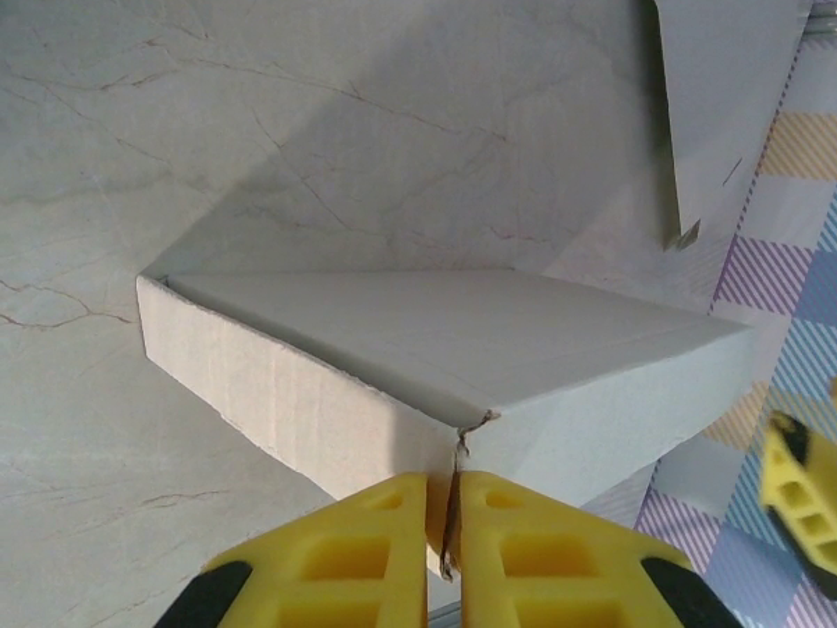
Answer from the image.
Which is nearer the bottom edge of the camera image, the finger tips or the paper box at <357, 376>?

The finger tips.

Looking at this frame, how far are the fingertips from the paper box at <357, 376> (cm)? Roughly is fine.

3cm.

